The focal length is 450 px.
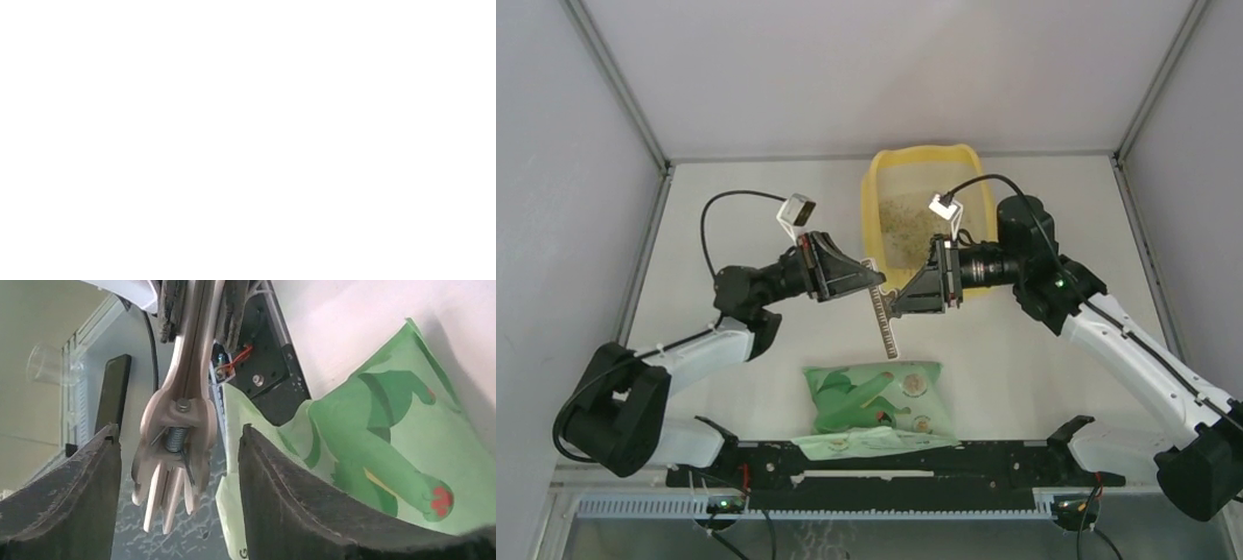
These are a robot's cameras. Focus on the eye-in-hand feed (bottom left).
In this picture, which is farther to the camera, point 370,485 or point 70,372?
point 70,372

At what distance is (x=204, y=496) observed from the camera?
574mm

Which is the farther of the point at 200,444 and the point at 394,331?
the point at 394,331

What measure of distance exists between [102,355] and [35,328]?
723 mm

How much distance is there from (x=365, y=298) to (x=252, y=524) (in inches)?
16.32

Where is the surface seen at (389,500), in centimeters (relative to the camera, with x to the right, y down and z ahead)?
(10.8, 6.1, 37.3)

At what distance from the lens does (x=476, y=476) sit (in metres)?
0.332

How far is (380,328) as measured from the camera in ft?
1.524

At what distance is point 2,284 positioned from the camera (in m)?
1.288

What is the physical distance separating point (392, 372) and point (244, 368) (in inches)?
8.67

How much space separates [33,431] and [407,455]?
5.283 ft

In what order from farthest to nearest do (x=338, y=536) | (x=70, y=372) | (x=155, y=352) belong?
(x=70, y=372) > (x=155, y=352) > (x=338, y=536)

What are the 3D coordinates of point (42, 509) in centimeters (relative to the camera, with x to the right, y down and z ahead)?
(-3.7, 1.6, 7.7)

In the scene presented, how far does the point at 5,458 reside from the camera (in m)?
1.685

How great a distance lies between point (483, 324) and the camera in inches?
15.72

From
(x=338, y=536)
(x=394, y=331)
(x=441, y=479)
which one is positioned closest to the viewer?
(x=338, y=536)

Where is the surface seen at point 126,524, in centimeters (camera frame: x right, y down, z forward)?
(-18.6, 16.0, 68.0)

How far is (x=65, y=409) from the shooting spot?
0.927 meters

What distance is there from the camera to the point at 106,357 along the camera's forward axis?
0.849 metres

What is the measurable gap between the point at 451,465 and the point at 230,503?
161mm

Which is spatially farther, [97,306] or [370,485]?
[97,306]

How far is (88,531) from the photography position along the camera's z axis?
3.56 inches

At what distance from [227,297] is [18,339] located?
1.513 meters
